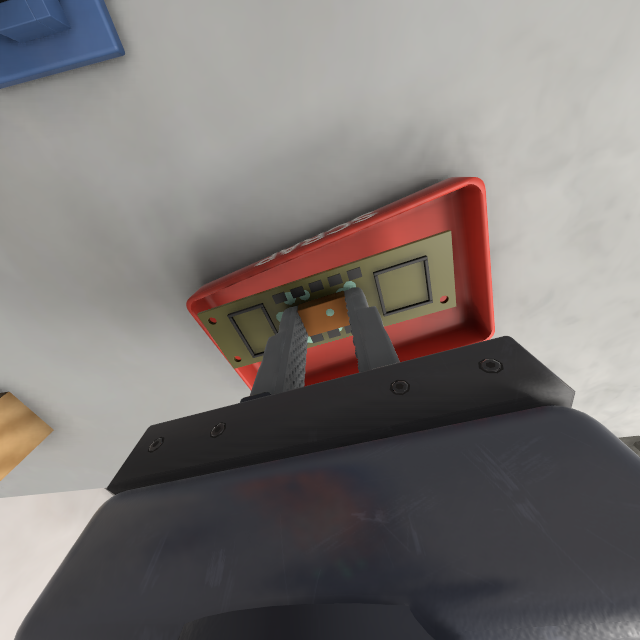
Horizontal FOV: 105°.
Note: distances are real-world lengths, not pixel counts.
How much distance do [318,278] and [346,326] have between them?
38mm

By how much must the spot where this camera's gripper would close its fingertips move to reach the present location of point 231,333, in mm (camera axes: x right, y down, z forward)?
(-64, 15, 10)

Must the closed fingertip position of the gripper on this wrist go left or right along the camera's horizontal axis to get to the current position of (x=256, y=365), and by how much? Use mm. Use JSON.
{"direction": "left", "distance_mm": 68}

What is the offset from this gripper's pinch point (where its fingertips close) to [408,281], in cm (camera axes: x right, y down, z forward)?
(5.0, -1.8, -0.9)

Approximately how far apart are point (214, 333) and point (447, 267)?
0.15m

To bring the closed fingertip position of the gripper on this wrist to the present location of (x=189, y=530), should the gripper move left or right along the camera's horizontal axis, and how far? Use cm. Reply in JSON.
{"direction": "left", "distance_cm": 2.9}

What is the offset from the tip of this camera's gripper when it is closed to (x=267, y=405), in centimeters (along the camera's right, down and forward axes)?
(-1.8, 3.0, -8.7)

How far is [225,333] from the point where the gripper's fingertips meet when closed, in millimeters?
70

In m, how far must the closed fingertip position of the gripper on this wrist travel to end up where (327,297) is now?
0.01

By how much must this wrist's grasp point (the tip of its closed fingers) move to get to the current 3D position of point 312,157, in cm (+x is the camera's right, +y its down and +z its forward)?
(-0.9, -10.3, 0.8)

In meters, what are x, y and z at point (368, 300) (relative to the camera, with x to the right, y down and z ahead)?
(0.031, -0.012, 0.153)

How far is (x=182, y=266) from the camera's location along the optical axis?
0.20 metres

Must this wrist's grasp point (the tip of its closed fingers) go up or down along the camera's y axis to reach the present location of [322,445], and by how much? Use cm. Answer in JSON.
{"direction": "down", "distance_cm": 3.3}

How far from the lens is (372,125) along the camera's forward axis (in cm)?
15.5

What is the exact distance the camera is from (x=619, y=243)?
19.2 cm

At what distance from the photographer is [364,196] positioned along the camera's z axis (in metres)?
0.18

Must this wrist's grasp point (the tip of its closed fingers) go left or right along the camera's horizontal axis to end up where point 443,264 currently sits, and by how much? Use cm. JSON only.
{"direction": "right", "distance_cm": 6.8}

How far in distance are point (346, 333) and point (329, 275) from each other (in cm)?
4.3

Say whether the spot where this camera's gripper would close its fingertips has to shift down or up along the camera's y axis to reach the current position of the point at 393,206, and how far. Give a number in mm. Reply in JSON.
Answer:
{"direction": "up", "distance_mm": 69}

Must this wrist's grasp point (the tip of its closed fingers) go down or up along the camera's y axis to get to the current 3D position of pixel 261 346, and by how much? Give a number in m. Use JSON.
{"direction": "down", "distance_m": 0.024}
